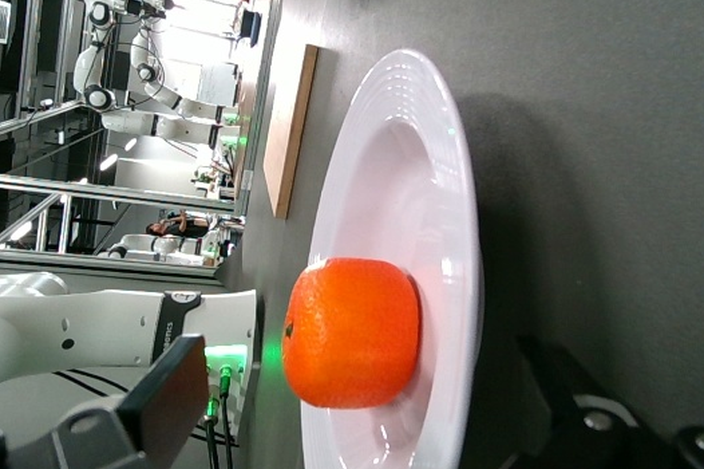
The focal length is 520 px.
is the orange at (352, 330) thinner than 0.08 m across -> Yep.
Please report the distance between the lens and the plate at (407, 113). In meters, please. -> I'd say 0.221 m.
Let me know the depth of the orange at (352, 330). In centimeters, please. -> 21.9 cm from the camera.
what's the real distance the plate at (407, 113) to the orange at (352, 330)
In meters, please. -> Estimated: 0.095 m.
